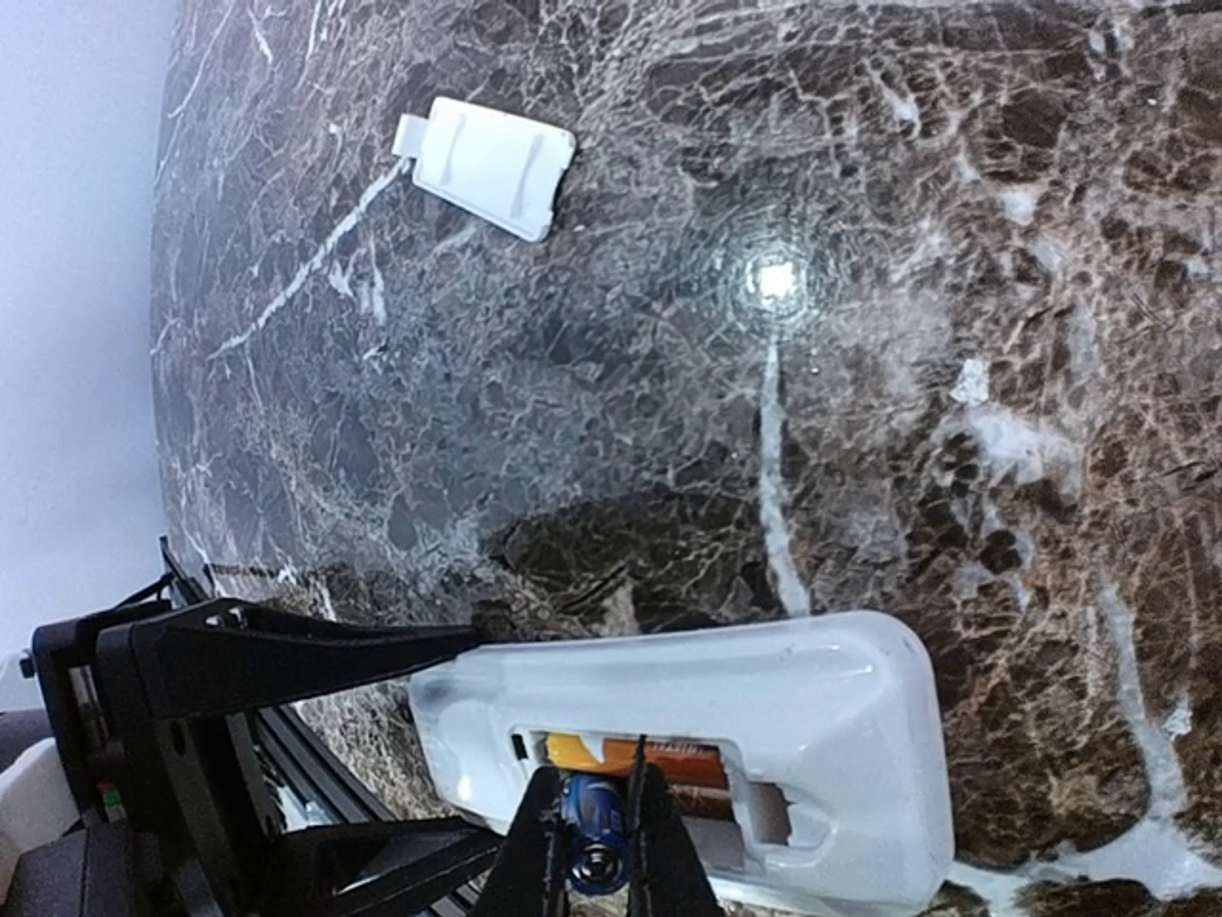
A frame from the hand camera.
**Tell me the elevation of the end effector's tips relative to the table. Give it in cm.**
The drop is 3cm.

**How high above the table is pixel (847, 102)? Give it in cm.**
Its height is 0cm.

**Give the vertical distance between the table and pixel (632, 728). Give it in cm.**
Its height is 2cm.

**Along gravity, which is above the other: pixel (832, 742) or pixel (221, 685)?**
Pixel (221, 685) is higher.

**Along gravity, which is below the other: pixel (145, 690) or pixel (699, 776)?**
Pixel (699, 776) is lower.

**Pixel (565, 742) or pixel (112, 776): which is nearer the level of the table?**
Pixel (565, 742) is lower.

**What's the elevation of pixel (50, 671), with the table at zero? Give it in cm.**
Its height is 10cm.

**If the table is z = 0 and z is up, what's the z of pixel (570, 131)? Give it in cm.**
It's 0cm up.

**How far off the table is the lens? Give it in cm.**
It's 9cm up.

